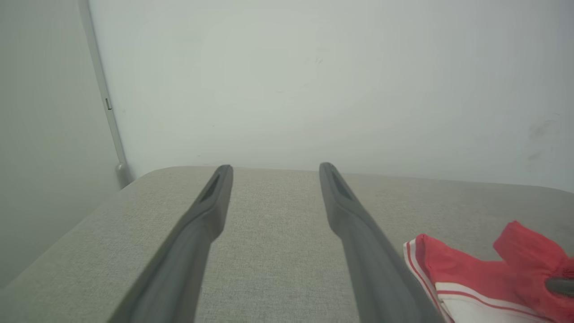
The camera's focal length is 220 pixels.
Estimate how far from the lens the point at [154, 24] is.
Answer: Around 23.6 in.
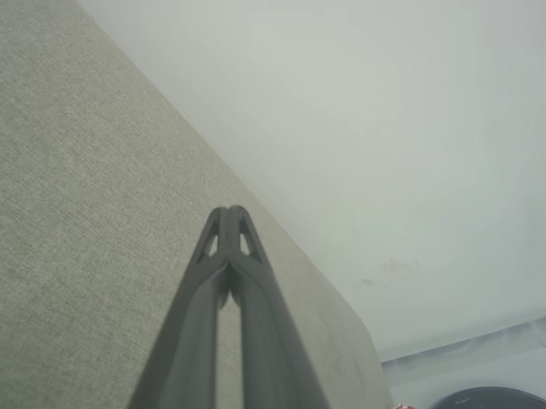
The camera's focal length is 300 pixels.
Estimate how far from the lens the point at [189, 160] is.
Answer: Around 13.5 in.
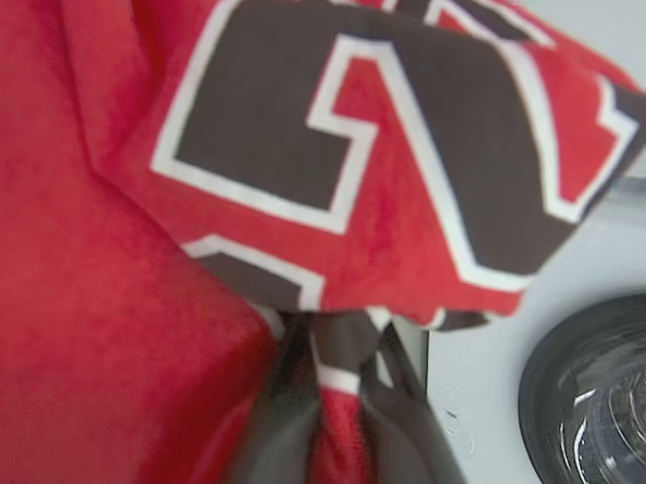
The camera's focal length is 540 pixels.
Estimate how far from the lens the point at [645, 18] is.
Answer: Around 22.3 in.
